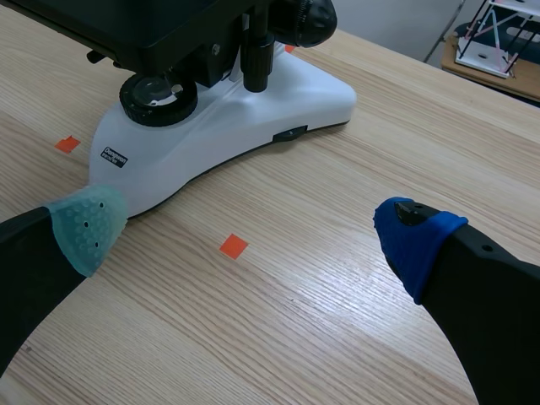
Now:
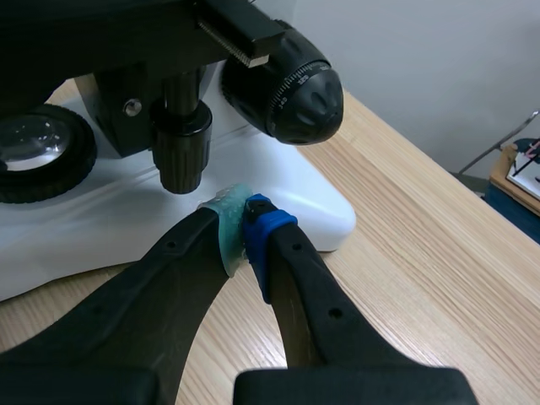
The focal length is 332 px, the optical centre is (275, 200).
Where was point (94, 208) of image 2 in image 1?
[208, 120]
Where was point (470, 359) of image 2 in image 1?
[452, 159]
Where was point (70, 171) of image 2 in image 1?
[190, 99]
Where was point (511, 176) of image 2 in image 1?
[458, 59]
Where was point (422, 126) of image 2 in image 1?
[372, 41]
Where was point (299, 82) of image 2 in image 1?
[310, 3]
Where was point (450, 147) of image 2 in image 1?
[401, 53]
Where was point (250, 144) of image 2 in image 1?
[275, 63]
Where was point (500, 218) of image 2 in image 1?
[450, 76]
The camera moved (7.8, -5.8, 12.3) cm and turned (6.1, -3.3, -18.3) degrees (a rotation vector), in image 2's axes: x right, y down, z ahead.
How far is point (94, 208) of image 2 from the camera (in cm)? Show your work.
Match in image 1: (208, 120)
Lens distortion: small
With the camera's turn undone = (208, 120) rotated by (-6.1, 3.3, 18.3) degrees = (251, 143)
Shift in x = 251 - 94 = 157 px
Pixels from centre = 251 - 275 = -24 px
Depth = (focal length * move right - pixels from centre * move ahead) / shift = (332 * 7.8 - (-24) * 12.3) / 157 = (2589.6 - (-295.2)) / 157 = 2884.8 / 157 = 18.4 cm
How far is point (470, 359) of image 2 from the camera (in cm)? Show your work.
Match in image 1: (452, 159)
Lens distortion: small
With the camera's turn undone = (452, 159) rotated by (-6.1, 3.3, 18.3) degrees = (476, 256)
Shift in y = 256 - 359 = -103 px
Pixels from centre = 256 - 200 = 56 px
Depth = (focal length * move down - pixels from centre * move ahead) / shift = (332 * (-5.8) - 56 * 12.3) / (-103) = (-1925.6 - 688.8) / (-103) = -2614.4 / (-103) = 25.4 cm
